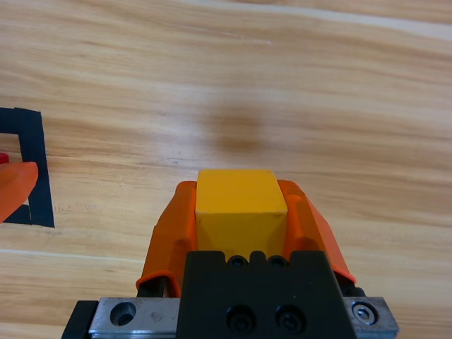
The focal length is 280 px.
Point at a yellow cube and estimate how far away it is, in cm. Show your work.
Pixel: (241, 204)
Edge pixels: (195, 214), (286, 214)
Size in pixels = 286 - 195 = 91 px
Actual size ~ 3.8 cm
Depth = focal length * actual size / size in pixels = 280 * 3.8 / 91 = 11.7 cm
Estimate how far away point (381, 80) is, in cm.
20.3
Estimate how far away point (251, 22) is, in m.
0.189
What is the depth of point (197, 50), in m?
0.195
